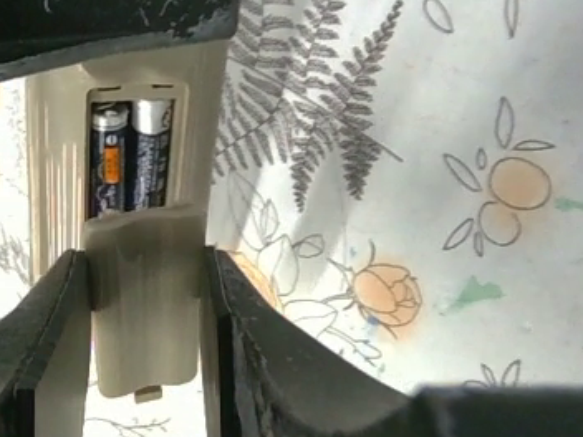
Length of the straight line joining the spot at pixel (320, 202) and the spot at pixel (404, 260) (cm)? Number only.
Answer: 2.8
Check if the spot at pixel (404, 260) is closer to camera than the spot at pixel (181, 75). (yes/no)
Answer: No.
For my depth test, please say which of the spot at pixel (183, 217) and the spot at pixel (35, 403) is the farther object.
Answer: spot at pixel (183, 217)
Determine whether the spot at pixel (320, 202) is positioned at a distance of less than 43 centimetres from the camera. (yes/no)
Answer: Yes.
Camera-to-spot at pixel (298, 0) range (cm)? Number only.
Answer: 19.1
